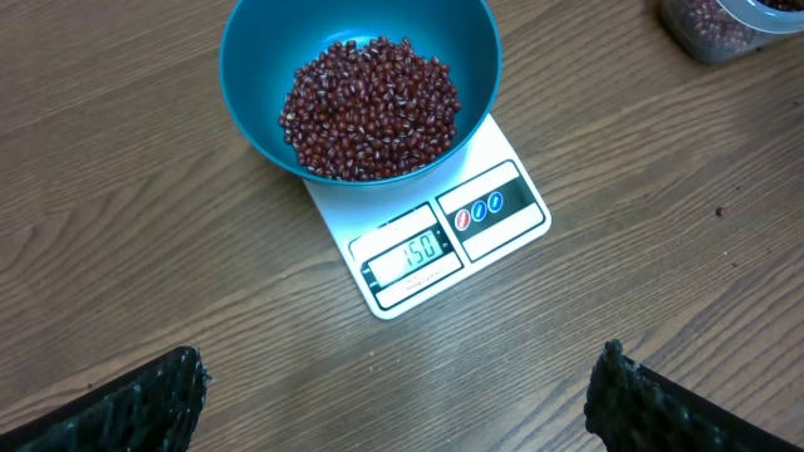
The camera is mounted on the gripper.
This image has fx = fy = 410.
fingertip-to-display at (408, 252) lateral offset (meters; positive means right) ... 0.005
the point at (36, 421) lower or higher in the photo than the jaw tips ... lower
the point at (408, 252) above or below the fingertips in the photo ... above
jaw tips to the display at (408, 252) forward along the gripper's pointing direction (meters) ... 0.189
